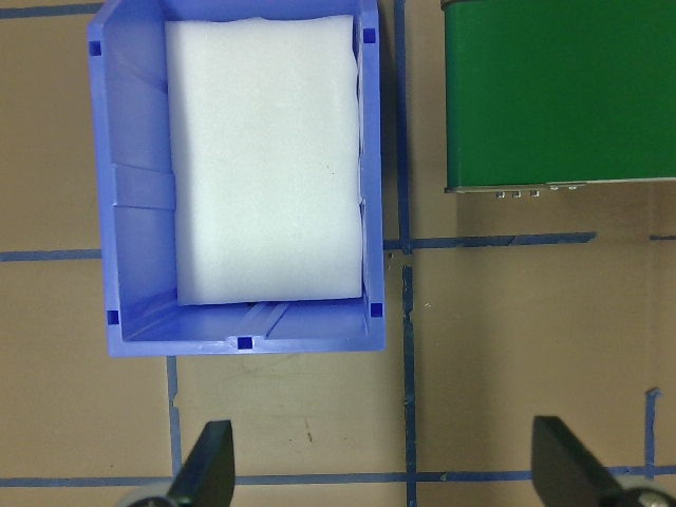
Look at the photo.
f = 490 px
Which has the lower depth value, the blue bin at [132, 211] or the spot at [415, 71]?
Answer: blue bin at [132, 211]
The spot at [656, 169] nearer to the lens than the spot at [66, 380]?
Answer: yep
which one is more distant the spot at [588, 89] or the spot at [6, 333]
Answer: spot at [6, 333]
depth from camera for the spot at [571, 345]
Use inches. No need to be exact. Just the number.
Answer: 19
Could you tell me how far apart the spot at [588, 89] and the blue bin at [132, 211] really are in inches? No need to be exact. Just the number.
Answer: 15
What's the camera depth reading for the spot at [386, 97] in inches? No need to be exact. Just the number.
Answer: 18
